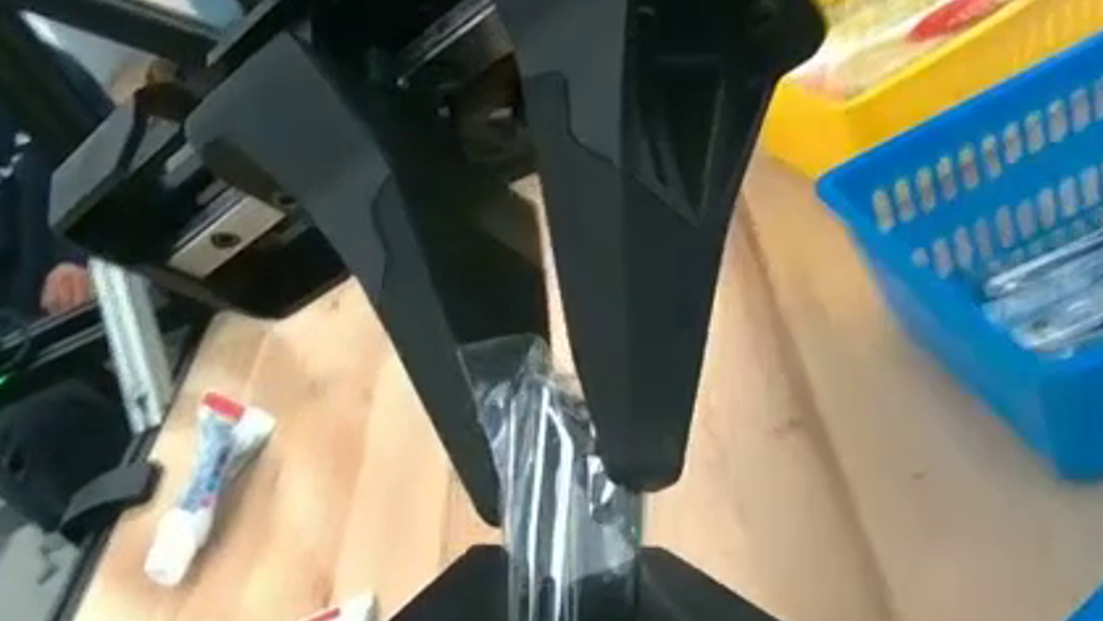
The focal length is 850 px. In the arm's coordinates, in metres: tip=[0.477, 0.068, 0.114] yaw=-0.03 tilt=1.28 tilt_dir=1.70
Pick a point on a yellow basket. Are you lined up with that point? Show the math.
Yellow basket: pixel (820, 127)
Going straight down, the gripper lands at: (583, 573)
Offset right in the picture ≈ 0.080 m
Offset up in the picture ≈ 0.232 m
Picture right, in the arm's axes = (cos(yaw), sin(yaw)) = (cos(-0.03), sin(-0.03)) = (1.000, -0.030)
Picture up, in the arm's axes = (-sin(yaw), cos(yaw)) = (0.030, 1.000)
Move = offset right × picture right + offset up × picture up = 0.080 × (1.000, -0.030) + 0.232 × (0.030, 1.000) = (0.087, 0.230) m
Target = tip + move = (0.477, 0.068) + (0.087, 0.230) = (0.564, 0.298) m
Length of the move = √(0.087² + 0.230²) = 0.246 m
Lined up (within 0.02 m)? 0.246 ≥ 0.02, so no
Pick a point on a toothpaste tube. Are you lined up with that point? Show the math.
Toothpaste tube: pixel (235, 427)
Going straight down, the gripper lands at: (583, 573)
Offset right in the picture ≈ -0.201 m
Offset up in the picture ≈ 0.240 m
Picture right, in the arm's axes = (cos(yaw), sin(yaw)) = (cos(-0.03), sin(-0.03)) = (1.000, -0.030)
Picture up, in the arm's axes = (-sin(yaw), cos(yaw)) = (0.030, 1.000)
Move = offset right × picture right + offset up × picture up = -0.201 × (1.000, -0.030) + 0.240 × (0.030, 1.000) = (-0.194, 0.246) m
Target = tip + move = (0.477, 0.068) + (-0.194, 0.246) = (0.283, 0.314) m
Length of the move = √((-0.194)² + 0.246²) = 0.313 m
Lined up (within 0.02 m)? 0.313 ≥ 0.02, so no
